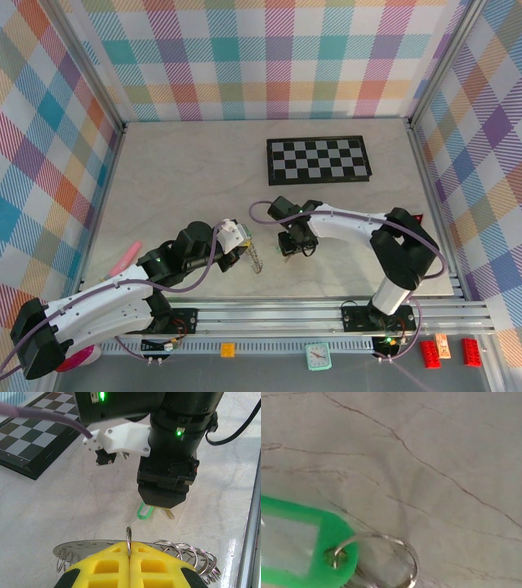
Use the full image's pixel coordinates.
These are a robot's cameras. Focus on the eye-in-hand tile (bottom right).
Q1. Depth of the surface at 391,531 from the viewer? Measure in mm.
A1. 102 mm.

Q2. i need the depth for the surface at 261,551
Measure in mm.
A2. 102 mm.

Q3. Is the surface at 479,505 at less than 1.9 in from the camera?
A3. No.

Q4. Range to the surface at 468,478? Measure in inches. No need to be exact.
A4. 4 in.

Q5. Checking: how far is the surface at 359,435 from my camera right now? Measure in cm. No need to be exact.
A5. 9 cm.

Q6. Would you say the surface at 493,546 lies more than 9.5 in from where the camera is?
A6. No.

